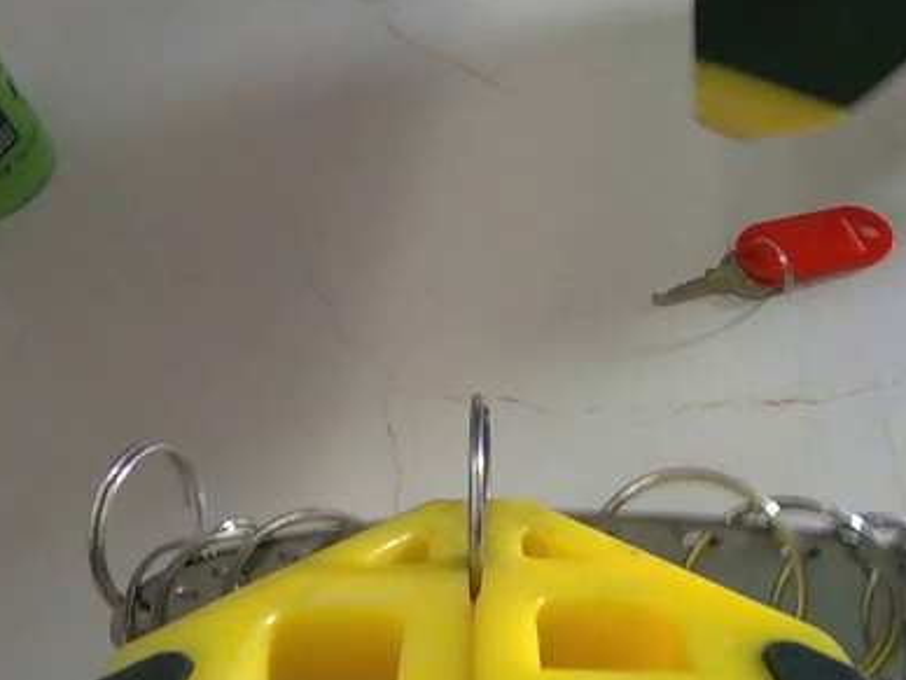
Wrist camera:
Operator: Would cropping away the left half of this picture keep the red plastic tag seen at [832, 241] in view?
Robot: yes
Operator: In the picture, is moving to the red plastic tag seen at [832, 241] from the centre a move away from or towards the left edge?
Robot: away from
